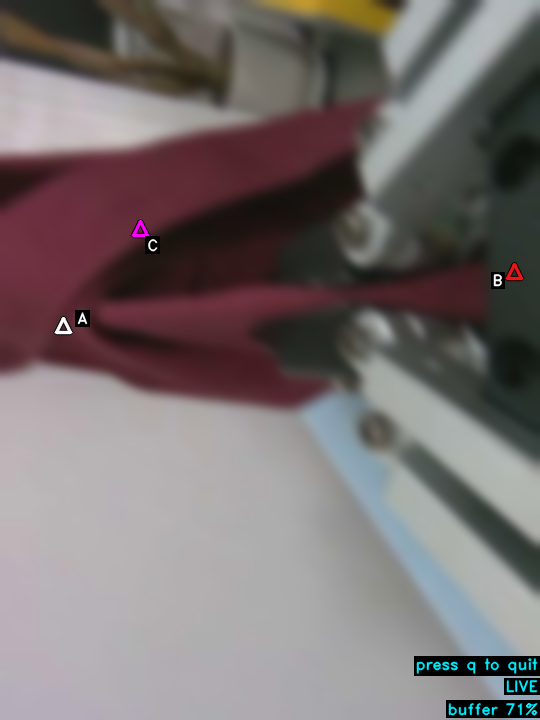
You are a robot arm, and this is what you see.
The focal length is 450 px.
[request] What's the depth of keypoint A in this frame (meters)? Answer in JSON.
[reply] {"estimate_m": 0.18}
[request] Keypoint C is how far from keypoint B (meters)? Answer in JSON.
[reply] {"estimate_m": 0.14}
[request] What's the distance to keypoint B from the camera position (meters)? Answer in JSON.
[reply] {"estimate_m": 0.08}
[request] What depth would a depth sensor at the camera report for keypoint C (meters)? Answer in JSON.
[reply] {"estimate_m": 0.18}
